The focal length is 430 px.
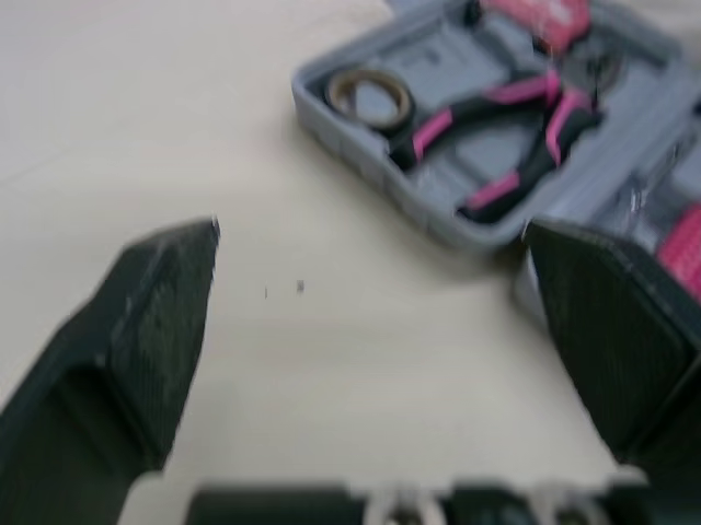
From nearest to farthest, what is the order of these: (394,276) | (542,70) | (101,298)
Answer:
1. (101,298)
2. (394,276)
3. (542,70)

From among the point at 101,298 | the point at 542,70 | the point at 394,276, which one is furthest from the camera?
the point at 542,70

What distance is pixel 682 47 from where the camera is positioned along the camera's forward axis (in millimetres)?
224

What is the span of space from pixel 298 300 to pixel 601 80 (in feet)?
0.64

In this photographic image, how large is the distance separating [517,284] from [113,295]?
136 millimetres

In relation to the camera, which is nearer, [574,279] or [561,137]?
[574,279]

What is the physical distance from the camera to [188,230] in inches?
3.31

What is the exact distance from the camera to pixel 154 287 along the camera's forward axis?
0.207 ft

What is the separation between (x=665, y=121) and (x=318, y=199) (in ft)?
0.56

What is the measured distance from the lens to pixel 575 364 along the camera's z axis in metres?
0.08

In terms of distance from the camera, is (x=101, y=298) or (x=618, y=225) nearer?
(x=101, y=298)

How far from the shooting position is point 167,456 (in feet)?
0.22

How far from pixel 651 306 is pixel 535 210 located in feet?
0.38

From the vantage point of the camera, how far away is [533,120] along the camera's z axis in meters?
0.20

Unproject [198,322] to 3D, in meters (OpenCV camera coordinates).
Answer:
(-0.030, 0.012, 0.083)

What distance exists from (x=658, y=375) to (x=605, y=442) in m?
0.02

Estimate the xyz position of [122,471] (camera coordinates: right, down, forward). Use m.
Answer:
(-0.034, 0.031, 0.061)

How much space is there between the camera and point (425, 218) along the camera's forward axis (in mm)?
168

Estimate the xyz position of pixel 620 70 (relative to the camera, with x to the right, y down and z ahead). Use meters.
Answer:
(0.141, -0.101, 0.223)

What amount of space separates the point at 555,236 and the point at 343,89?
0.15 metres

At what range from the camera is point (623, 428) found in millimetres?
65

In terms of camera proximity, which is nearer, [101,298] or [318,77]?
[101,298]

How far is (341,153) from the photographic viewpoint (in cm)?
19.3
